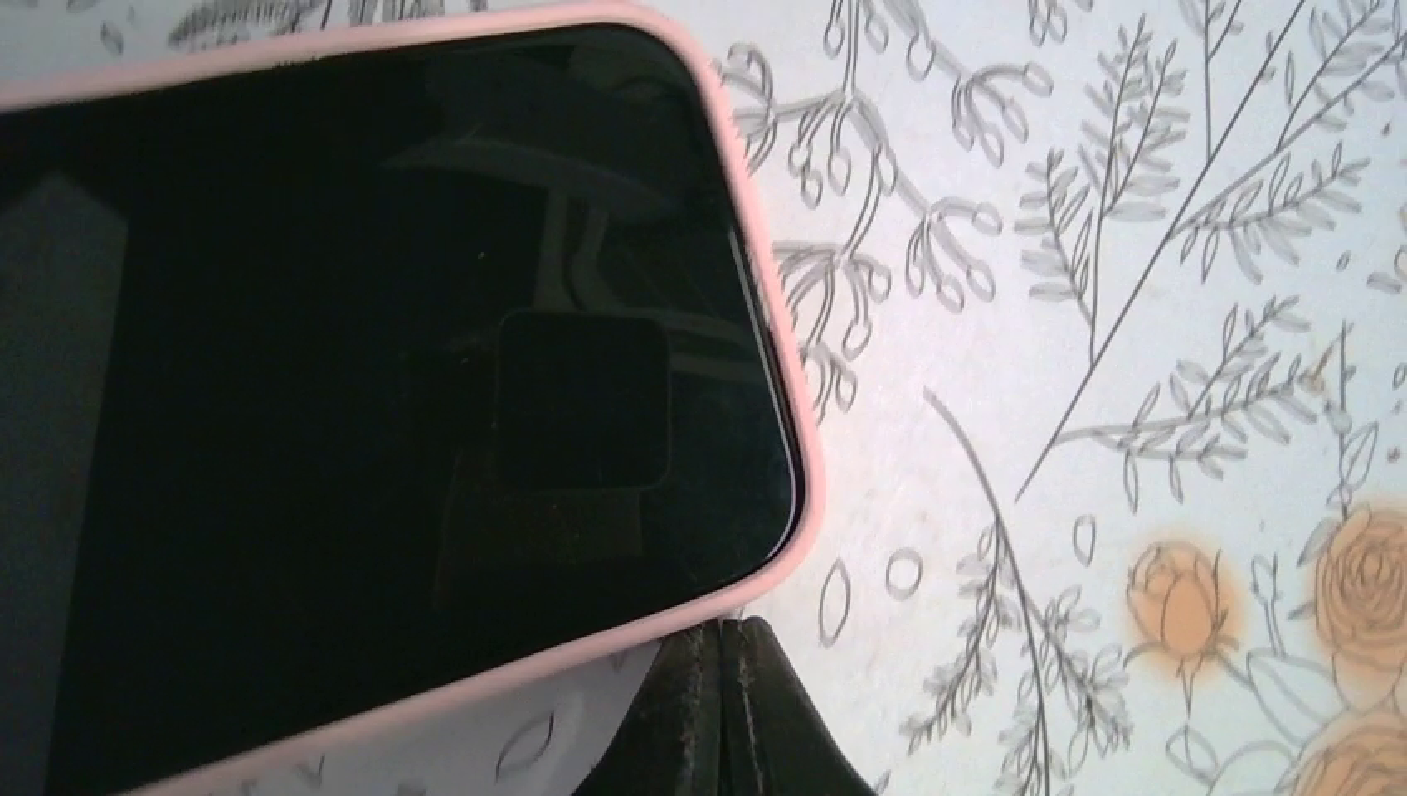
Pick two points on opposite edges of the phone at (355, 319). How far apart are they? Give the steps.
True size ≈ 7.6 cm
Endpoints: (307, 41), (422, 699)
Apparent size = √((422 - 307)² + (699 - 41)²) = 668 px
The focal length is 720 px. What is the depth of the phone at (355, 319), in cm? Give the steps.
Distance = focal length × true size / apparent size = 720 × 7.6 / 668 = 8.2 cm
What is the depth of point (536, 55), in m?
0.087
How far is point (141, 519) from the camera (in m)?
0.073
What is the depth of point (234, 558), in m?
0.075
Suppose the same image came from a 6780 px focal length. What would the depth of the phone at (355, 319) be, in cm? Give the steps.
Distance = focal length × true size / apparent size = 6780 × 7.6 / 668 = 77.1 cm
